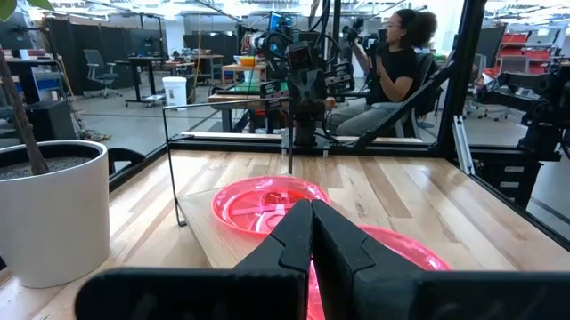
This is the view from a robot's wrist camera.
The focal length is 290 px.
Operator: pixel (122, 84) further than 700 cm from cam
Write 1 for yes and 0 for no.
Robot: 0
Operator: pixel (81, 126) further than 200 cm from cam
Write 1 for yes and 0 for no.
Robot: 1
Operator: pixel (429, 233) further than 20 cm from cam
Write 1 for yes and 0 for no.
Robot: 1
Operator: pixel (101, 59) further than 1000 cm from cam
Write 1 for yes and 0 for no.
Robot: 0
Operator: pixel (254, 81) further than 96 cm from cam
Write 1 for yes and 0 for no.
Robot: 1
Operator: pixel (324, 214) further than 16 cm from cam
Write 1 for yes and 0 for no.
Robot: 0
